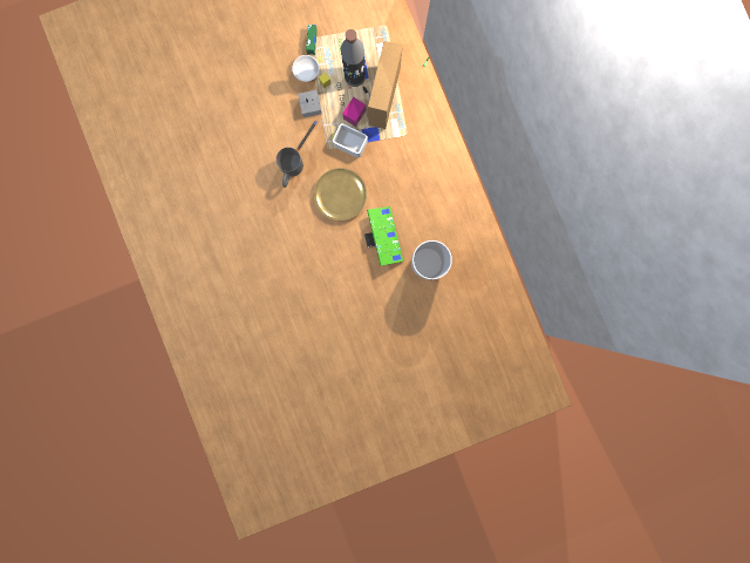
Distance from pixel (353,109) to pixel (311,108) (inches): 5.1
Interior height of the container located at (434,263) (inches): 4.5
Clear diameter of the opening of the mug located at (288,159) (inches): 2.7
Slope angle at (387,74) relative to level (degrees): 1
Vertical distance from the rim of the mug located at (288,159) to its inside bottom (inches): 2.1
